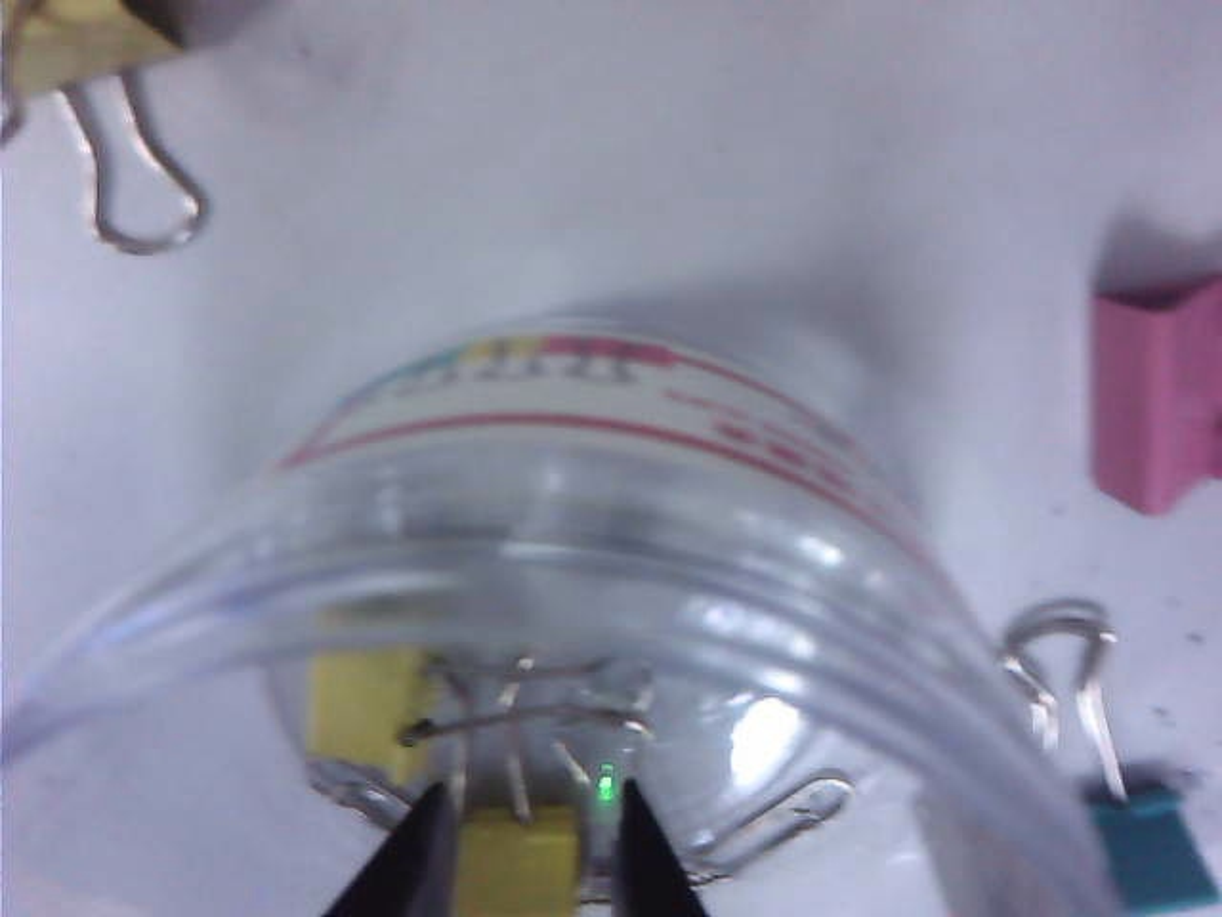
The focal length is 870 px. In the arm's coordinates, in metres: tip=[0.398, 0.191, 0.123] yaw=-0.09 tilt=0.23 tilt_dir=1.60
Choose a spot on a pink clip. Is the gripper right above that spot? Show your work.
Pink clip: at (1165, 390)
Spot straight below the gripper: (569, 647)
Gap right in the picture ≈ 0.069 m
Gap up in the picture ≈ 0.042 m
Picture right, in the arm's axes = (cos(yaw), sin(yaw)) = (cos(-0.09), sin(-0.09)) = (0.996, -0.090)
Picture up, in the arm's axes = (-sin(yaw), cos(yaw)) = (0.090, 0.996)
Move = gap right * picture right + gap up * picture up = 0.069 * (0.996, -0.090) + 0.042 * (0.090, 0.996) = (0.073, 0.036) m
Goal = tip + move = (0.398, 0.191) + (0.073, 0.036) = (0.471, 0.227) m
Length of the move = sqrt(0.073^2 + 0.036^2) = 0.081 m
Lined up (within 0.02 m)? 0.081 >= 0.02, so no
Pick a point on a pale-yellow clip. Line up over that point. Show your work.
Pale-yellow clip: at (520, 853)
Spot straight below the gripper: (569, 647)
Gap right in the picture ≈ -0.007 m
Gap up in the picture ≈ -0.034 m
Picture right, in the arm's axes = (cos(yaw), sin(yaw)) = (cos(-0.09), sin(-0.09)) = (0.996, -0.090)
Picture up, in the arm's axes = (-sin(yaw), cos(yaw)) = (0.090, 0.996)
Move = gap right * picture right + gap up * picture up = -0.007 * (0.996, -0.090) + (-0.034) * (0.090, 0.996) = (-0.010, -0.033) m
Goal = tip + move = (0.398, 0.191) + (-0.010, -0.033) = (0.388, 0.158) m
Length of the move = sqrt((-0.010)^2 + (-0.033)^2) = 0.034 m
Lined up before the move (within 0.02 m)? 0.034 >= 0.02, so no
